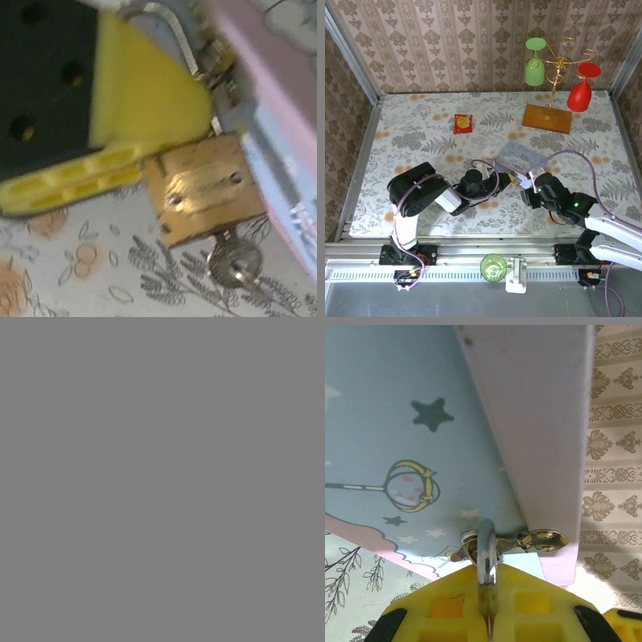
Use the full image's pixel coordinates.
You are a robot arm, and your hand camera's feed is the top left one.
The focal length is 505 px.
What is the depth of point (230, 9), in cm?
12.2
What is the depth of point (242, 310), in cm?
18.9
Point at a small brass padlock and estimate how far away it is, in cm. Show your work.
Position in the image: (202, 188)
Endpoints: (152, 203), (250, 172)
Apparent span = √((250 − 152)² + (203 − 172)²) = 103 px
Real span ≈ 2.9 cm
Distance from the camera = focal length × real span / apparent span = 505 × 2.9 / 103 = 14.2 cm
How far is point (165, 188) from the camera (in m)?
0.136
